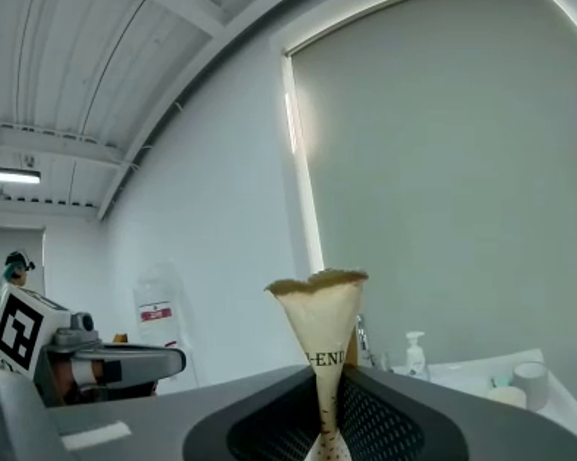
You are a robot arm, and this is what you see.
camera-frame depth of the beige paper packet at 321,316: 9 cm
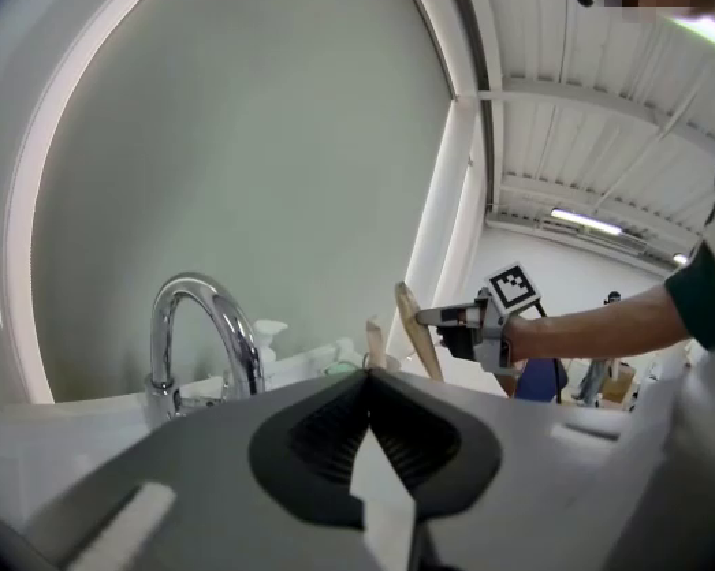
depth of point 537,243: 345 cm
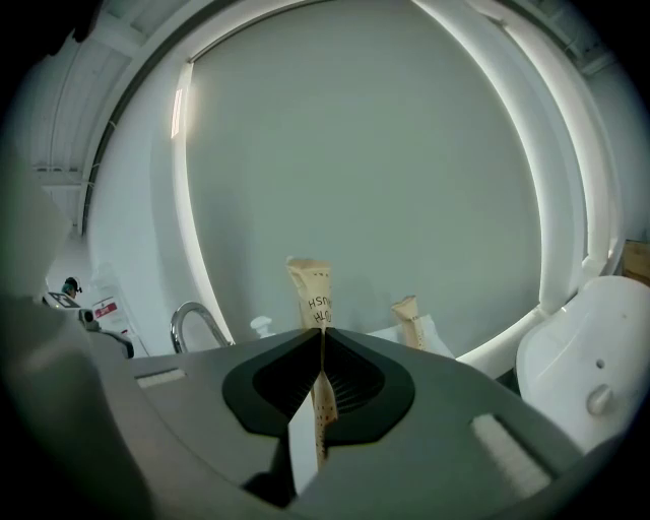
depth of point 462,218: 40 cm
